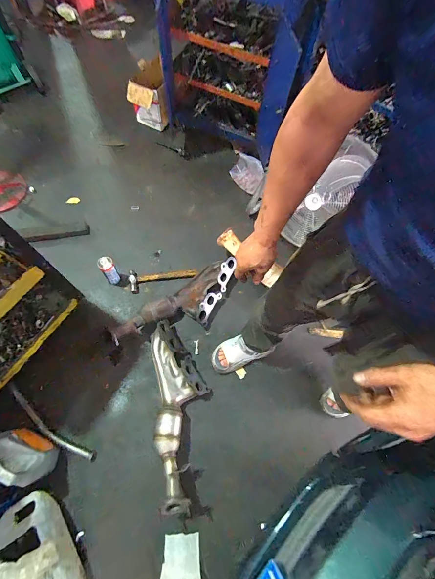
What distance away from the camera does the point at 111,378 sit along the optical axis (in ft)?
4.144

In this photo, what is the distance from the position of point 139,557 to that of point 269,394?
2.509ft

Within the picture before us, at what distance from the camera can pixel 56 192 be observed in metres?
1.610

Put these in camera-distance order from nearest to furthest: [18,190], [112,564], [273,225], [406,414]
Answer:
[406,414] < [273,225] < [112,564] < [18,190]

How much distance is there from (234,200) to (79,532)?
66.17 inches

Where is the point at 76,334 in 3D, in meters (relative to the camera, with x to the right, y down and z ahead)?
(-0.607, 0.192, 1.248)

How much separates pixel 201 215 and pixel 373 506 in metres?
1.520

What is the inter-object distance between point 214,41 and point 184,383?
61.14 inches

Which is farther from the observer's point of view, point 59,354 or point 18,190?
point 18,190

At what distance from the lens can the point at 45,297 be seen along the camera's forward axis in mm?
1228

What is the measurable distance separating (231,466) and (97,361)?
0.726m

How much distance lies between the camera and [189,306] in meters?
1.339

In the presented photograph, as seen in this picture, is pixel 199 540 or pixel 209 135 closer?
pixel 199 540

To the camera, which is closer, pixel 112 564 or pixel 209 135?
pixel 112 564

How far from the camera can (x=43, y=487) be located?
1033 millimetres

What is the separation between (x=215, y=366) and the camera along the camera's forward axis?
126.3 cm

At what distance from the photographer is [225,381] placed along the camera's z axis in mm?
1304

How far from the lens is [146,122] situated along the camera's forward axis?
1938 mm

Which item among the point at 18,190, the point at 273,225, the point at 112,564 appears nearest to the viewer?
the point at 273,225

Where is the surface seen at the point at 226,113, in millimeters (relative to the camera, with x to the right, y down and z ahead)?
(53, -1029, 1695)

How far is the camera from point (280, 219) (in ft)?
1.767

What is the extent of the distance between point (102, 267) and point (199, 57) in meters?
1.184

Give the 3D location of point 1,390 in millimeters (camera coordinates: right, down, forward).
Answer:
(-860, 404, 1159)
